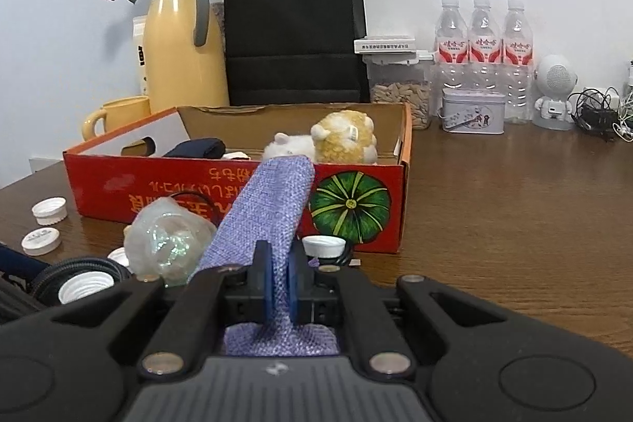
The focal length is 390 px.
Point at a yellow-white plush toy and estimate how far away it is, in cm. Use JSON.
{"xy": [342, 136], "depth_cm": 33.0}
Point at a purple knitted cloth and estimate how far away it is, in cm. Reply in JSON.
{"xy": [267, 209], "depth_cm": 14.2}
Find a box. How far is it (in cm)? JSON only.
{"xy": [111, 183], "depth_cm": 33.8}
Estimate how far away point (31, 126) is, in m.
1.199
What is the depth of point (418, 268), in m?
0.254
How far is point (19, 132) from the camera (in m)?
1.242
